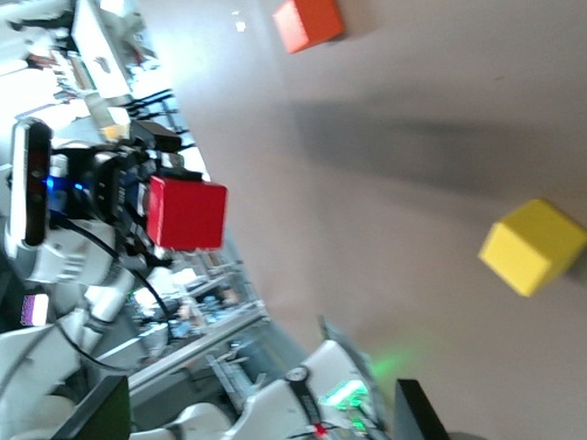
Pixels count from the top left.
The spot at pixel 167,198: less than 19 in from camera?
Yep
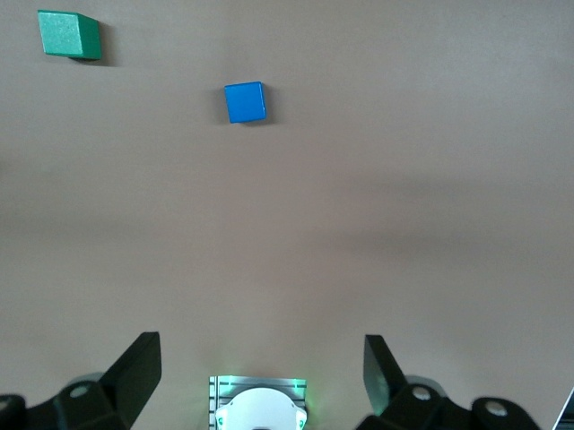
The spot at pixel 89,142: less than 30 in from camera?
Yep
